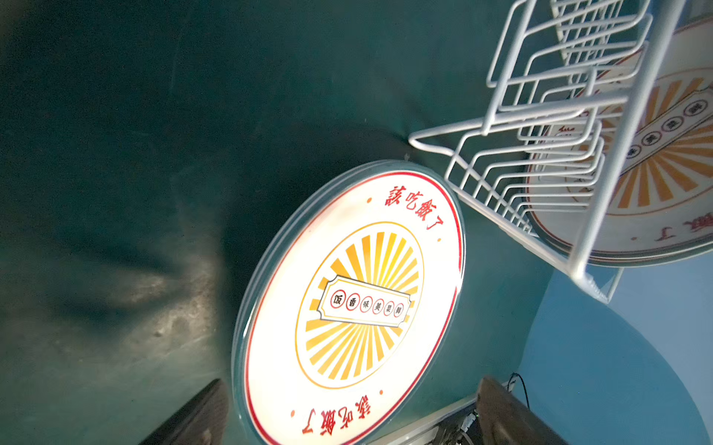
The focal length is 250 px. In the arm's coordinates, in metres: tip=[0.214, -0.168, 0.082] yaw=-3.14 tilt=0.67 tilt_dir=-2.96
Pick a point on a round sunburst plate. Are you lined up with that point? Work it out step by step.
Round sunburst plate: at (352, 292)
Spot straight below the gripper: (288, 319)
Gap right in the picture ≈ 0.051 m
Gap up in the picture ≈ -0.008 m (measured parallel to the ground, though from here the point appears above the landing spot)
Picture right, in the arm's axes = (cos(yaw), sin(yaw)) = (cos(-3.14), sin(-3.14)) = (-1.000, -0.002)
Picture up, in the arm's axes = (-sin(yaw), cos(yaw)) = (0.002, -1.000)
Move = gap right · picture right + gap up · picture up = 0.051 · (-1.000, -0.002) + (-0.008) · (0.002, -1.000) = (-0.051, 0.008) m
Target = tip + move = (0.214, -0.168) + (-0.051, 0.008) = (0.163, -0.160) m
Length of the move = √((-0.051)² + 0.008²) = 0.052 m
Lined up (within 0.02 m)? 0.052 ≥ 0.02, so no
